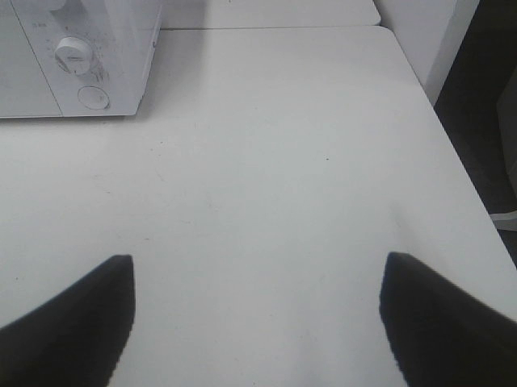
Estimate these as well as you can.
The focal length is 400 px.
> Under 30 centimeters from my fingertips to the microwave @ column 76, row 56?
nope
